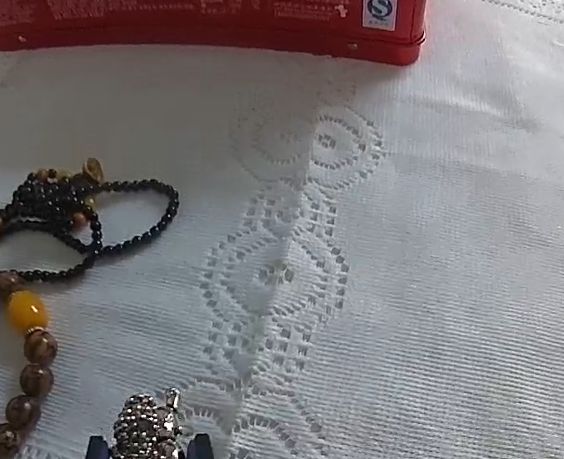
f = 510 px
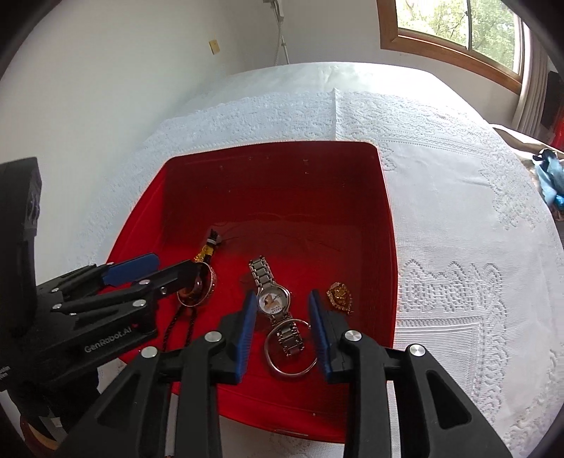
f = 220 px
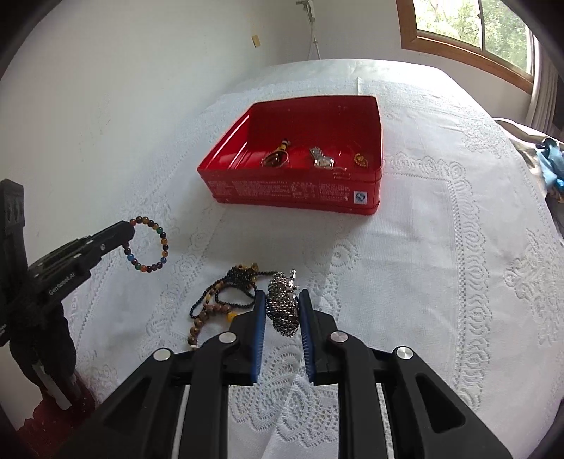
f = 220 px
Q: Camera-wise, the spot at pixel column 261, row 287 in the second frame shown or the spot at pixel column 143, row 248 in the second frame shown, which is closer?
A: spot at pixel column 261, row 287 in the second frame shown
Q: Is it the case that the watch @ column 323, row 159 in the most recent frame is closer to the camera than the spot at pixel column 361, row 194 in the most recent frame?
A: No.
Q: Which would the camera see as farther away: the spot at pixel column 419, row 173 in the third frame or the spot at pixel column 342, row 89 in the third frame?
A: spot at pixel column 342, row 89 in the third frame
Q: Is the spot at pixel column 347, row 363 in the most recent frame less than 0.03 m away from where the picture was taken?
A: No.
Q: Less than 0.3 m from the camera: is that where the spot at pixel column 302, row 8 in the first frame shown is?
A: Yes.
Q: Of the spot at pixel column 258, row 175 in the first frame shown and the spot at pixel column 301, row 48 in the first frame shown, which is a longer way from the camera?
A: spot at pixel column 301, row 48 in the first frame shown
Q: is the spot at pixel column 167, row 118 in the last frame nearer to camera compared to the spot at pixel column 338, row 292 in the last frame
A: No.
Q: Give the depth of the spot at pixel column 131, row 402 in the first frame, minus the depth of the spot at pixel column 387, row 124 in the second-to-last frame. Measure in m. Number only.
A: -0.187
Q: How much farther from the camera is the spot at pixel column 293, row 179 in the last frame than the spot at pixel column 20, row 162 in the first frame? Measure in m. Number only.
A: 0.032
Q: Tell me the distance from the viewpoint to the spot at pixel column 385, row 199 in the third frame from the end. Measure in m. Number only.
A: 0.189
